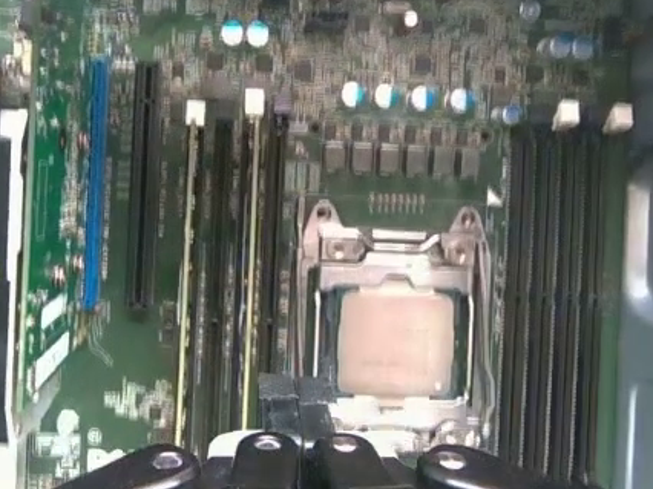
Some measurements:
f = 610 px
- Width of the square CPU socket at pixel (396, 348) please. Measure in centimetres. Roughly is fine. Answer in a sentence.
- The square CPU socket at pixel (396, 348) is roughly 4 cm across.
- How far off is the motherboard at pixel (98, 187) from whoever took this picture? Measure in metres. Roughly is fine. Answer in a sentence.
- From the lens, the motherboard at pixel (98, 187) is about 0.22 m away.
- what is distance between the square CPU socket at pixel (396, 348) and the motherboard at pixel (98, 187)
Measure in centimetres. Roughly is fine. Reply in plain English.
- Straight-line distance, the square CPU socket at pixel (396, 348) to the motherboard at pixel (98, 187): 12 cm.
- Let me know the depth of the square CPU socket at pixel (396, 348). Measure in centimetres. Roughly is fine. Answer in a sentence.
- Relative to the camera, the square CPU socket at pixel (396, 348) sits at a depth of 23 cm.
